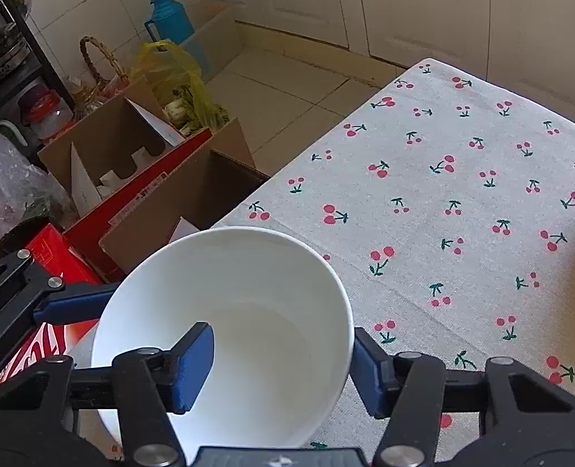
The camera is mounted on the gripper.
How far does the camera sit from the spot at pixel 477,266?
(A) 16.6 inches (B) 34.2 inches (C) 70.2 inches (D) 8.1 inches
(D) 8.1 inches
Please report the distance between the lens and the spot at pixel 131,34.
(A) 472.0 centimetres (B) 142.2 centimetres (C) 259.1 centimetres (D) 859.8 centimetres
(B) 142.2 centimetres
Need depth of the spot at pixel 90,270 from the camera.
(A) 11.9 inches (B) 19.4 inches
(B) 19.4 inches
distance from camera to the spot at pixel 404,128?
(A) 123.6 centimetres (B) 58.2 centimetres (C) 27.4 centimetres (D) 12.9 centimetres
(C) 27.4 centimetres
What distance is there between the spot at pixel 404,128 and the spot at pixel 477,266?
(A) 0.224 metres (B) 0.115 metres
(B) 0.115 metres
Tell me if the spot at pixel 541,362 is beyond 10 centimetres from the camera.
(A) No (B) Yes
(B) Yes
